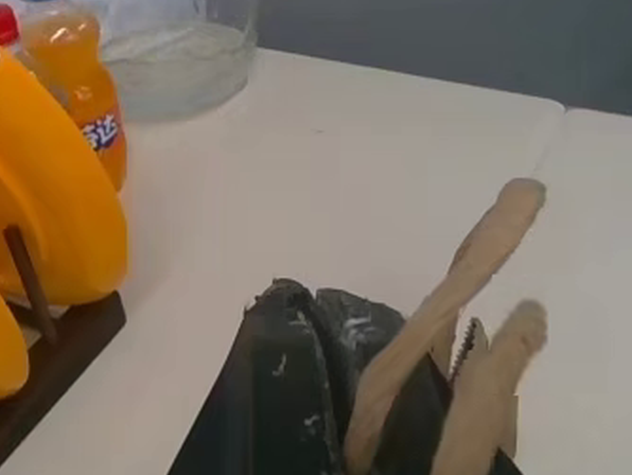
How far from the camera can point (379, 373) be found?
7.2 centimetres

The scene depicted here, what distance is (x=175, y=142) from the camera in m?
0.56

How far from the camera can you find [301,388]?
6.9 cm

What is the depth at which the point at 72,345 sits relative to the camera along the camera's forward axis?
1.201 ft

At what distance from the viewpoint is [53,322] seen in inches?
14.70

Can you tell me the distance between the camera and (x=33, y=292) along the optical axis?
13.27 inches

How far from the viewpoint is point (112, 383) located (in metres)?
0.37

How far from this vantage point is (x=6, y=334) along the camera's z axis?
11.58 inches

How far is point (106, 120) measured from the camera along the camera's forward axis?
0.48m
